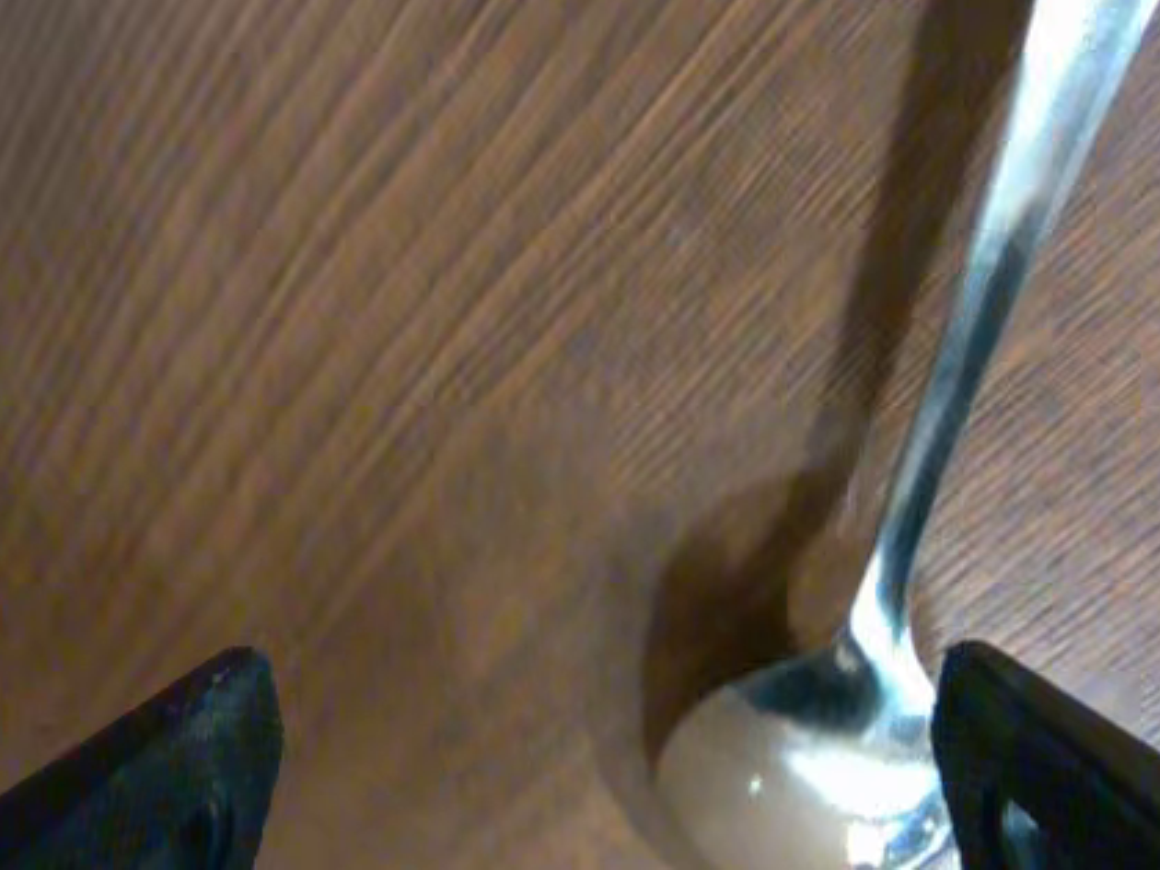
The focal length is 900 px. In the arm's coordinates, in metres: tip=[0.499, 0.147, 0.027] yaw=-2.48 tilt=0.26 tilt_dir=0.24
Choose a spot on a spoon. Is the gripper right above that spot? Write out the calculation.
Spoon: at (796, 760)
Spot straight below the gripper: (665, 531)
Gap right in the image ≈ 0.022 m
Gap up in the image ≈ -0.032 m
Image right, in the arm's axes = (cos(yaw), sin(yaw)) = (cos(-2.48), sin(-2.48)) = (-0.789, -0.614)
Image up, in the arm's axes = (-sin(yaw), cos(yaw)) = (0.614, -0.789)
Move = gap right · image right + gap up · image up = 0.022 · (-0.789, -0.614) + (-0.032) · (0.614, -0.789) = (-0.037, 0.012) m
Target = tip + move = (0.499, 0.147) + (-0.037, 0.012) = (0.462, 0.159) m
Distance to move = √((-0.037)² + 0.012²) = 0.039 m
Lined up (within 0.02 m)? 0.039 ≥ 0.02, so no
